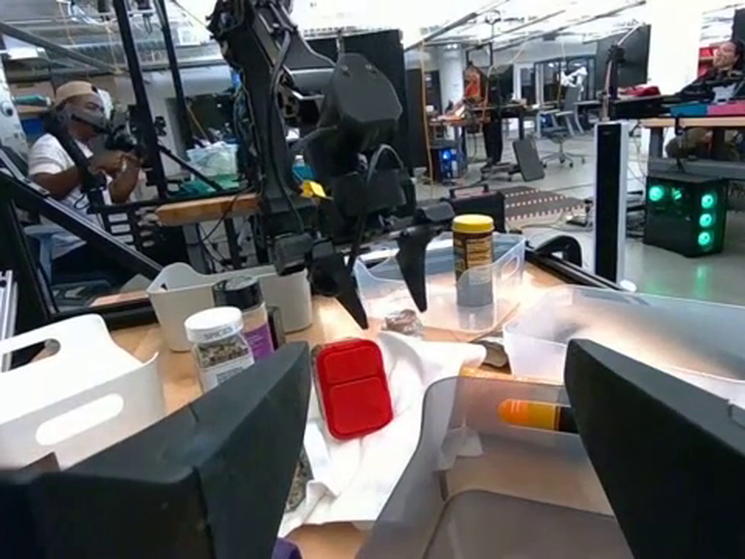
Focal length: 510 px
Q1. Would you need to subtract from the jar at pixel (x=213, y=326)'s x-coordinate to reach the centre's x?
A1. no

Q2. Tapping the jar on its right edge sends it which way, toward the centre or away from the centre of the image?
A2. away from the centre

